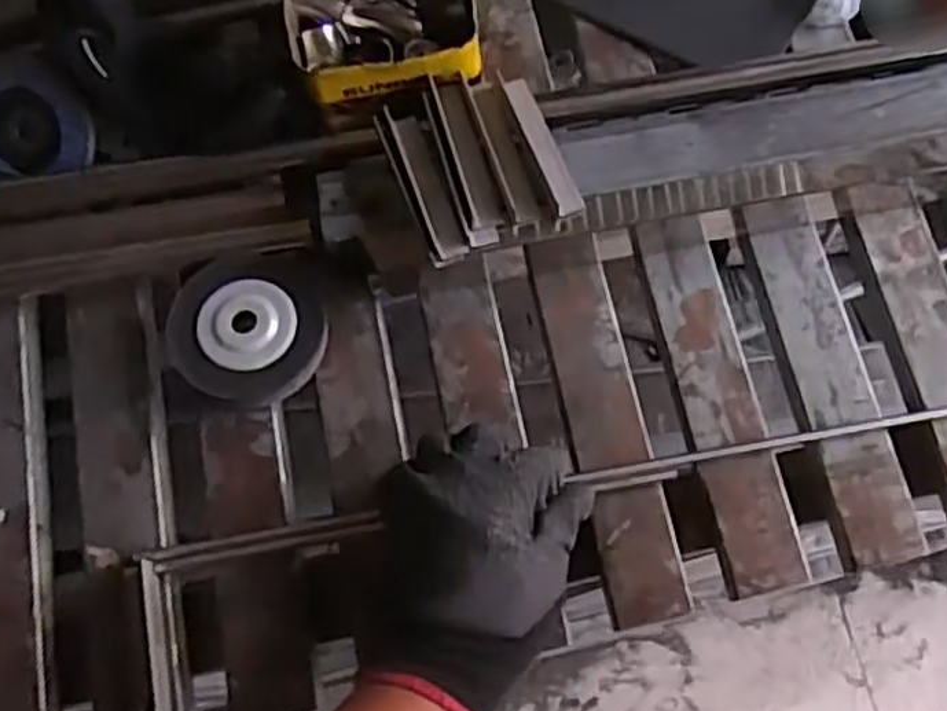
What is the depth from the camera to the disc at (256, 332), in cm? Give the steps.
Opposite edges: (165, 329), (328, 329)
Actual span parallel to the image plane ≈ 10.3 cm
Span in pixels = 328 - 165 = 163 px
Focal length ≈ 900 px
Depth = focal length × actual span / span in pixels = 900 × 10.3 / 163 = 56.9 cm
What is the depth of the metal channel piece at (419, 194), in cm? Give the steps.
Opposite edges: (385, 105), (456, 261)
Actual span parallel to the image plane ≈ 10.5 cm
Span in pixels = √((456 - 385)² + (261 - 105)²) = 171 px
Depth = focal length × actual span / span in pixels = 900 × 10.5 / 171 = 55.3 cm
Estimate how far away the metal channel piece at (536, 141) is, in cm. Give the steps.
Opposite edges: (506, 80), (571, 217)
Actual span parallel to the image plane ≈ 9.6 cm
Span in pixels = √((571 - 506)² + (217 - 80)²) = 152 px
Depth = focal length × actual span / span in pixels = 900 × 9.6 / 152 = 56.8 cm
